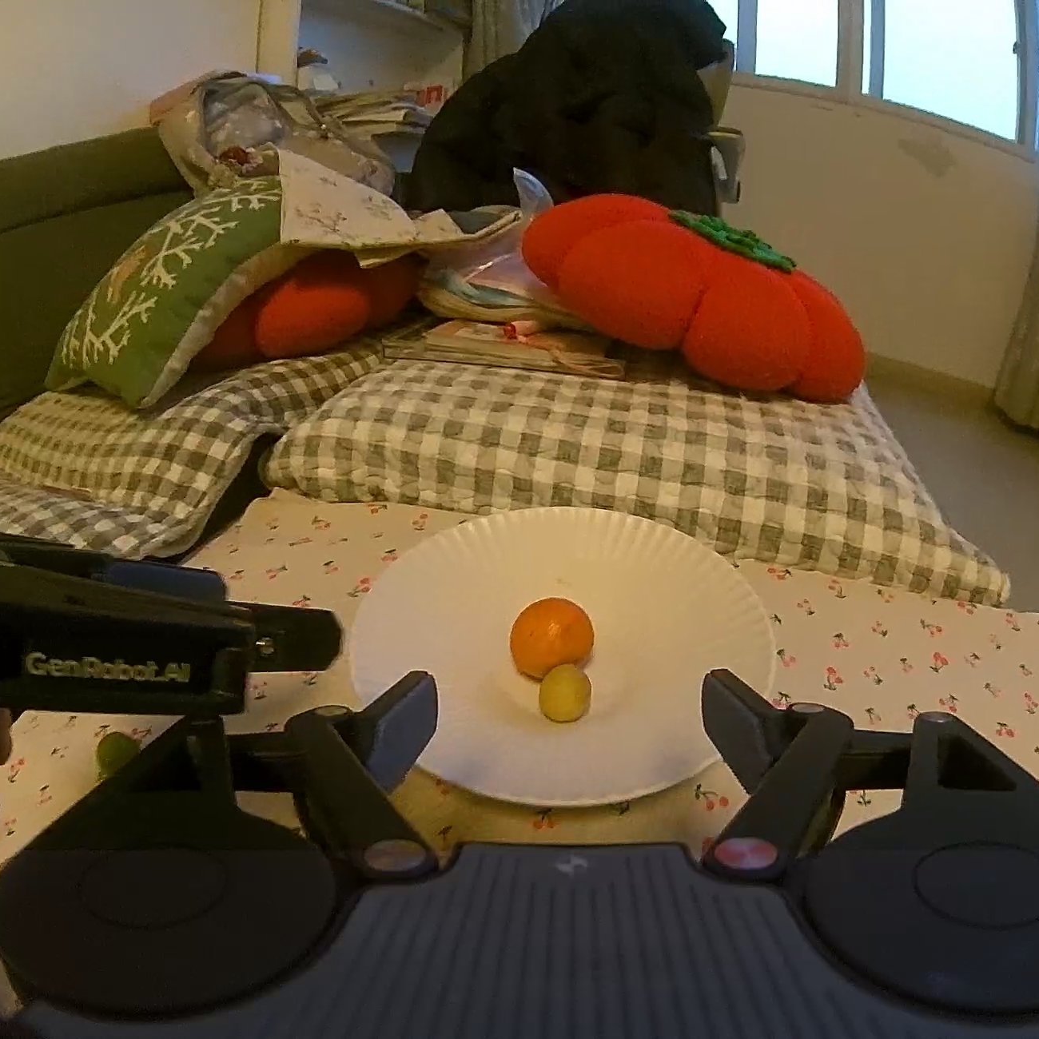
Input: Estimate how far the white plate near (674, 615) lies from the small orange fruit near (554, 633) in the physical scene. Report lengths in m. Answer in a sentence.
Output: The distance of the small orange fruit near (554, 633) from the white plate near (674, 615) is about 0.077 meters.
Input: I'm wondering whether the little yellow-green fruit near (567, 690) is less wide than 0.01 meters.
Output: no
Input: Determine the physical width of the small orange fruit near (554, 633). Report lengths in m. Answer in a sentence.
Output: Side to side, the width of the small orange fruit near (554, 633) is about 0.043 meters.
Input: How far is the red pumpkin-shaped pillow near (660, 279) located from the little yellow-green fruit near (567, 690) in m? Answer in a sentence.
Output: The straight-line distance between the red pumpkin-shaped pillow near (660, 279) and the little yellow-green fruit near (567, 690) is 0.349 meters.
